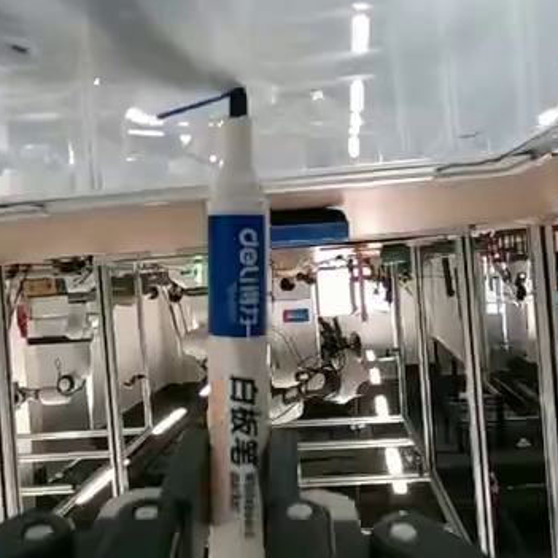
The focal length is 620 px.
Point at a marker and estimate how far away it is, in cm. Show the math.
Position in the image: (237, 398)
Edges: (209, 360), (267, 360)
Apparent span = 267 - 209 = 58 px
Actual span ≈ 1.3 cm
Distance from the camera = focal length · actual span / apparent span = 620 · 1.3 / 58 = 13.9 cm
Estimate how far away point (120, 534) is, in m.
0.101
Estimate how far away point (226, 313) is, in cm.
13.9
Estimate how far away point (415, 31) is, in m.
0.124
